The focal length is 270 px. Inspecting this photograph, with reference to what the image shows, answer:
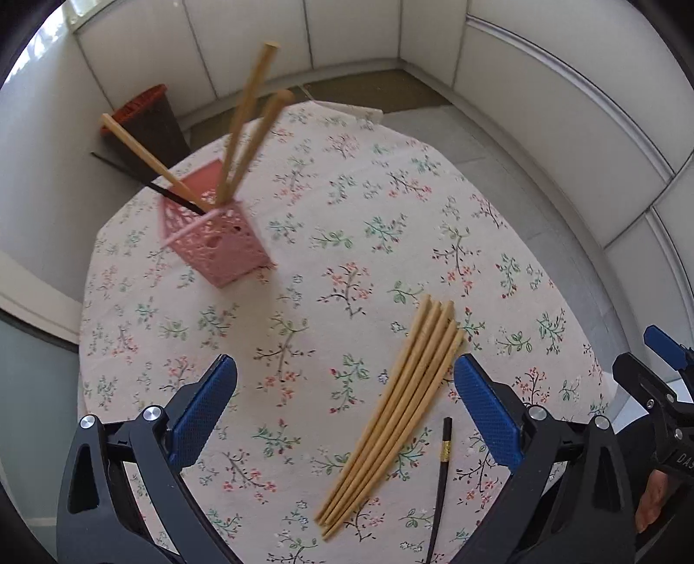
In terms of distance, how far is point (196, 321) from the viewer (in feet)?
0.817

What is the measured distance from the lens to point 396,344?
9.18 inches

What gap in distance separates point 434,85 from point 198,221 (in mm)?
1113

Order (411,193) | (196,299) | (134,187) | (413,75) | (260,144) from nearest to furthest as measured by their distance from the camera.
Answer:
(260,144) < (196,299) < (411,193) < (134,187) < (413,75)

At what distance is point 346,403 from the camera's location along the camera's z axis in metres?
0.215

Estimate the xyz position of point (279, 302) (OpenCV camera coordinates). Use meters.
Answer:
(-0.066, 0.018, 0.254)

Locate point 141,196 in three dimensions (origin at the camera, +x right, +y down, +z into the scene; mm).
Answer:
(-341, -145, 328)

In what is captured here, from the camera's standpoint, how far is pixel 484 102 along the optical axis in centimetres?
63.5

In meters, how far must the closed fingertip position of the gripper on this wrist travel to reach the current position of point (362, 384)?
0.105

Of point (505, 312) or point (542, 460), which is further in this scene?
point (505, 312)

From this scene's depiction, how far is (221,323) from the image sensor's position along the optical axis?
0.247 meters

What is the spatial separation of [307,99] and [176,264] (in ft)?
2.949

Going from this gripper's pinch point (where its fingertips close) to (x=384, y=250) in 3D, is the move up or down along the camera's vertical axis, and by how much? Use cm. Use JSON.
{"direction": "up", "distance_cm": 6.9}

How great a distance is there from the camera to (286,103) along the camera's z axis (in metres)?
0.096

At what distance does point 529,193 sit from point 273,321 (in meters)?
0.787

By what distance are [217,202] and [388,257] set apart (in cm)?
16.9

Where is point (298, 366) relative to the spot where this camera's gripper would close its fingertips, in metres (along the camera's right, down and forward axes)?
(-0.043, 0.039, 0.099)

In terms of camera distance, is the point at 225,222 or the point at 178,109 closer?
the point at 225,222

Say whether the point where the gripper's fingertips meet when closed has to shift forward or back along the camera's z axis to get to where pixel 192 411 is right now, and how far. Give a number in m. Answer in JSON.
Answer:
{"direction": "back", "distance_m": 0.060}

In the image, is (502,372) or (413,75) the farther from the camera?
(413,75)

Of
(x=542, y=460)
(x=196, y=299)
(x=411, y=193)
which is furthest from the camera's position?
(x=411, y=193)

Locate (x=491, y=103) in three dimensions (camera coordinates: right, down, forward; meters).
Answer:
(0.455, -0.572, 0.612)

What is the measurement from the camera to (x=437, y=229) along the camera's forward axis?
27.9 centimetres

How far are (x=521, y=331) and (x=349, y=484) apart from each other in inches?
8.63

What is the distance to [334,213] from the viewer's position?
0.293 metres

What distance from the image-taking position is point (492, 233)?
0.274m

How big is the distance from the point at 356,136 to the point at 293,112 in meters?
0.119
